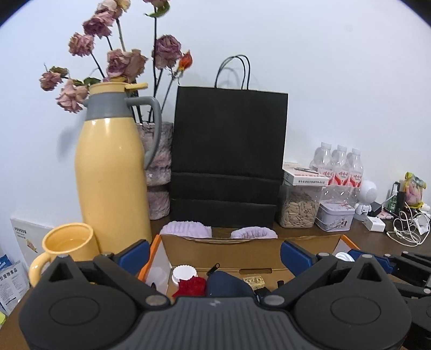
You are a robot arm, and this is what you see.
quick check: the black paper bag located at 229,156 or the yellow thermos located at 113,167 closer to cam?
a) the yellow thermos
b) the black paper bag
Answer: a
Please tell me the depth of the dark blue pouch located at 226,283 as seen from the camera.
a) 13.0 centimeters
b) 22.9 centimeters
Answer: b
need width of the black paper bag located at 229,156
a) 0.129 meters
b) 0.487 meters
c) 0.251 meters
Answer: c
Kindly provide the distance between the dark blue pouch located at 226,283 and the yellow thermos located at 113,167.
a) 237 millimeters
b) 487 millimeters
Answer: a
